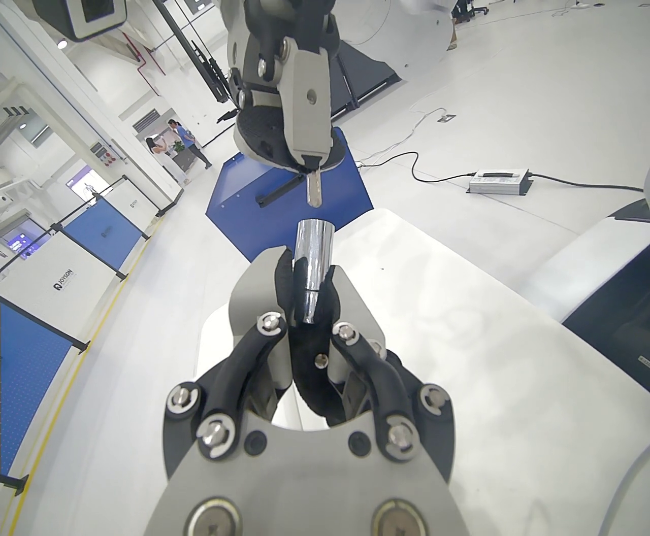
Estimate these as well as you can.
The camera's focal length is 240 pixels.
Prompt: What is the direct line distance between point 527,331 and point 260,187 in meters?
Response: 0.60 m

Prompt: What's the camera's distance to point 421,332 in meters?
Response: 0.37 m

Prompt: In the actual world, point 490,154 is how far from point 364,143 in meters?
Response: 1.43 m

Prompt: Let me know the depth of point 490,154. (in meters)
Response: 1.50 m

